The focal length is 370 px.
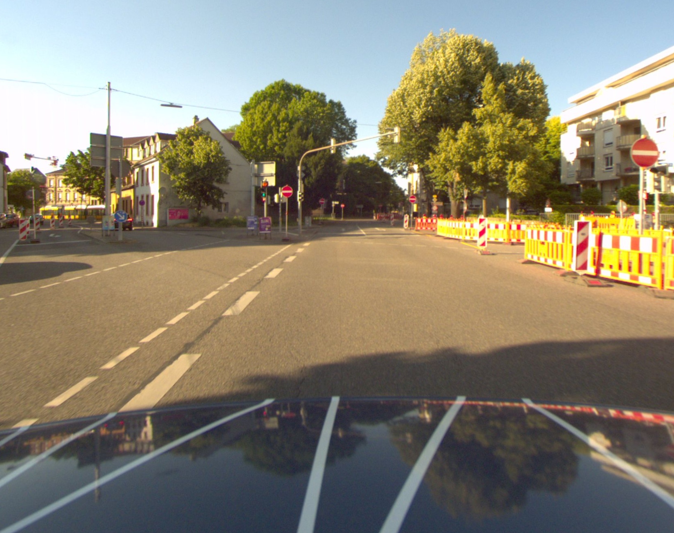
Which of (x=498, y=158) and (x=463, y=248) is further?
(x=498, y=158)

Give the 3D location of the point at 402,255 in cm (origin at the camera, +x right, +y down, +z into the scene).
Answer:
(237, -42, 1345)

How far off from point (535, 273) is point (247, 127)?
43.0 meters

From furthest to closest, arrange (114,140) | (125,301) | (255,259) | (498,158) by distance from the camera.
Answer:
1. (498,158)
2. (114,140)
3. (255,259)
4. (125,301)

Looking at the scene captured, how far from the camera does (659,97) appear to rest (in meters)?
32.1

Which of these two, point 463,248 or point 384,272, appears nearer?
point 384,272

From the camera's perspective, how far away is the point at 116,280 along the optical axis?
365 inches

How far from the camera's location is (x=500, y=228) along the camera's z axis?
18.1m

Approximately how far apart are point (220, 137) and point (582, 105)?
42274 millimetres

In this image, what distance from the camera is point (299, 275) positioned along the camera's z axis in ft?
31.2

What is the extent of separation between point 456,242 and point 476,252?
16.6ft

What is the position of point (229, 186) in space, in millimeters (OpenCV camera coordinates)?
(-12194, -9084, 40966)

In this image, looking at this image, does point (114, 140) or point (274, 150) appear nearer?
point (114, 140)

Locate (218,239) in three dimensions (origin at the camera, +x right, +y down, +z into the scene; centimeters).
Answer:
(-745, -177, 2326)

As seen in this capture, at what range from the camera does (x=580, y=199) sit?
42649 mm

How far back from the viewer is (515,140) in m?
25.9

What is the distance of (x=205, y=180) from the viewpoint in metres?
35.4

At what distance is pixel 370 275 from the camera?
9.50 m

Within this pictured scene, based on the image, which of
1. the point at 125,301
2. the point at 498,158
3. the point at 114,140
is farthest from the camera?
the point at 498,158

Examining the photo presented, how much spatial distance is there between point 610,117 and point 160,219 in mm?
47888

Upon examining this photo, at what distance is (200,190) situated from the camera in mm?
35318

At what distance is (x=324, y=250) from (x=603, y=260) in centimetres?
948

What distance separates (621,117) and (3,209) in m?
72.4
